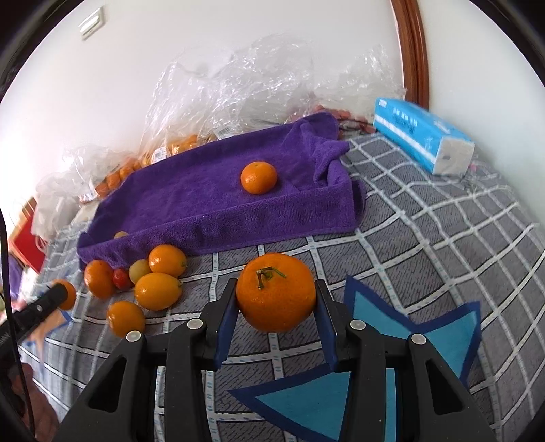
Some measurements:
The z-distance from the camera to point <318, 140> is 23.4 centimetres.
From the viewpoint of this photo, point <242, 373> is 10.3 centimetres away.
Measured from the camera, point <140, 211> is 26.6 centimetres away.
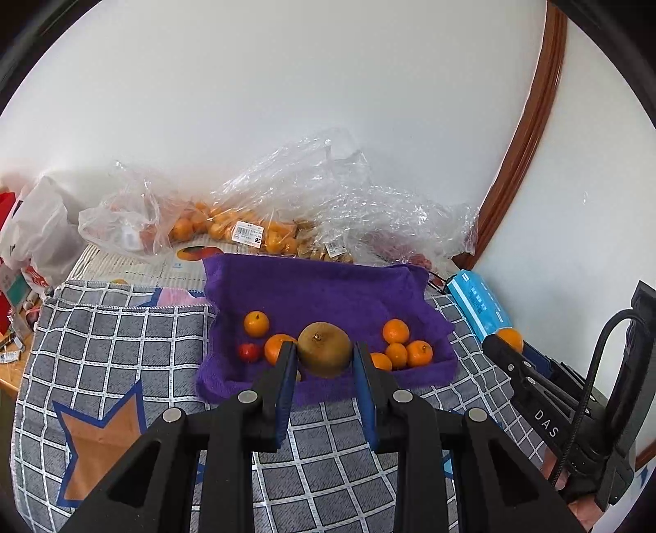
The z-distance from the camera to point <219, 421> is 6.2 centimetres.
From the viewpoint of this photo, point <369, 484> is 19.7 centimetres away.
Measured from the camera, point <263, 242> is 41.7 centimetres away.
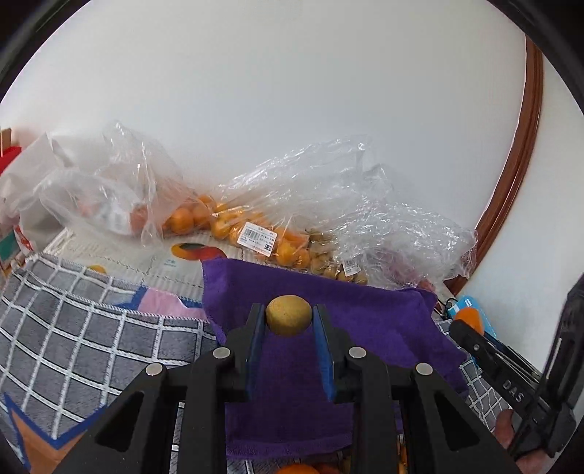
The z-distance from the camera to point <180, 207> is 31.1 centimetres.
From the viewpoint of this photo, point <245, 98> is 30.3 centimetres away.
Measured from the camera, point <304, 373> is 20.5 centimetres away.
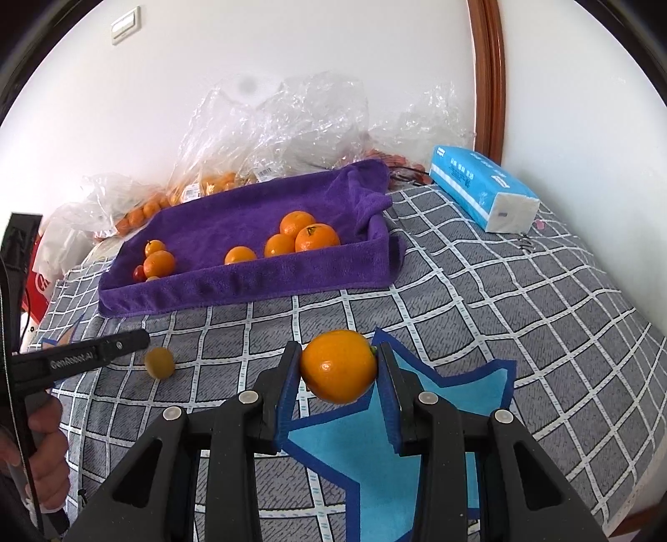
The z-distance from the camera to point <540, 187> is 36.7 centimetres.
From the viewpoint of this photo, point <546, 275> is 19.8 centimetres away.
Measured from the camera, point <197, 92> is 35.9 centimetres away.
